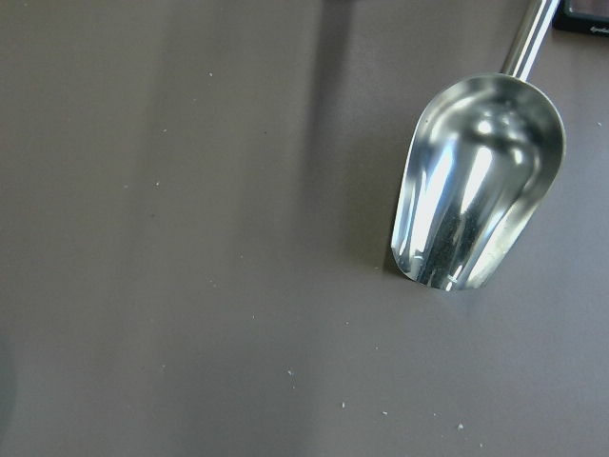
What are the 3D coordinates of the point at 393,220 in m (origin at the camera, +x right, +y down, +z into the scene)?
(0.065, -0.005, 0.324)

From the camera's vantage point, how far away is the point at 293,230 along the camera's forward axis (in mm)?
324

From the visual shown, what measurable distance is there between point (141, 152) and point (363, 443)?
266mm

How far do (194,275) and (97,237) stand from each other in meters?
0.079

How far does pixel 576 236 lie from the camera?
0.317 meters

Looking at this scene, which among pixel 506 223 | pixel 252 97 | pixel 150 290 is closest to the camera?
pixel 506 223

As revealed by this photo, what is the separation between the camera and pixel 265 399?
30.7 cm

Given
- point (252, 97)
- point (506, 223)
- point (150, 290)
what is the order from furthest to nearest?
point (252, 97) > point (150, 290) > point (506, 223)

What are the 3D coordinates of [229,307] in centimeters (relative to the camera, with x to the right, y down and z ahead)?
(-5.5, 5.8, 31.7)

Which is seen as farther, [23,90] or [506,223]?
[23,90]

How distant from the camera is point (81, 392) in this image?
1.020 feet

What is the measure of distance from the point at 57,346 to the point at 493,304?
1.028 feet

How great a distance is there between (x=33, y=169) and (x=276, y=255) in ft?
0.652

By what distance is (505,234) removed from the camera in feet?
0.977

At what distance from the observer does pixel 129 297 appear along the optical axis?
32.0 centimetres

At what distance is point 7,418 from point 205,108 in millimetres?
266

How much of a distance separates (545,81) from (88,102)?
0.354 meters

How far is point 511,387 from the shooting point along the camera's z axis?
30.3 centimetres

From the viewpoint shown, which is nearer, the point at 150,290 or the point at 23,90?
the point at 150,290

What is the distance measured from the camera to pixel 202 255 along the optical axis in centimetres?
32.3

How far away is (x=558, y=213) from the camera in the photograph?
32.0cm

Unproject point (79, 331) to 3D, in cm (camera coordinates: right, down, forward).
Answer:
(-16.3, 7.6, 31.8)

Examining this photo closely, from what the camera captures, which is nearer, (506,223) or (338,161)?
(506,223)
